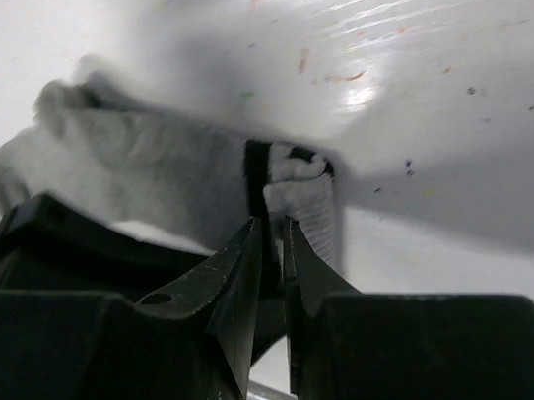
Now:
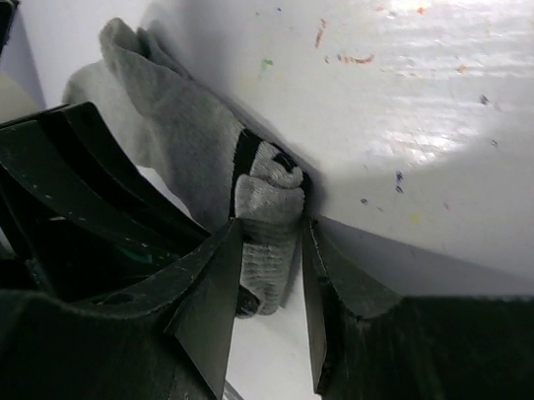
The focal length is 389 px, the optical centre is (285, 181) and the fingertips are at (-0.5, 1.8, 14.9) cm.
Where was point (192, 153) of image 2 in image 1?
[188, 186]
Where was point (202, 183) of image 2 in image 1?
[209, 211]
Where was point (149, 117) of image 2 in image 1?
[122, 170]
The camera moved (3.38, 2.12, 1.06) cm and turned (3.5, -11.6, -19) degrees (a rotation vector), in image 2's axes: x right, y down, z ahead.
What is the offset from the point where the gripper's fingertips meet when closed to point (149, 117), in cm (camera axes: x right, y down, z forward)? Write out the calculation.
Same point in image 1: (122, 170)
Lens distortion: small
Without the rotation = (122, 170) rotated by (-3.5, 11.6, 19) degrees = (215, 157)
Parallax in x = 215 - 149 = 66 px
Pixels from centre = 215 - 285 = -70 px
Depth = (focal length * move right - pixels from centre * move ahead) / parallax = (389 * 3.38 - (-70) * 1.06) / 66 = (1314.82 - (-74.2)) / 66 = 1389.02 / 66 = 21.0 cm
Right of the camera = (x - centre x) * depth / focal length = (149 - 285) * 21.0 / 389 = -7.3 cm
Down from the camera = (y - centre y) * depth / focal length = (117 - 181) * 21.0 / 389 = -3.5 cm
Offset = (right, down, depth) - fingertips = (-7.3, -3.5, 21.0) - (-0.5, 1.8, 14.9) = (-6.8, -5.3, 6.1) cm
Between the fingers? no
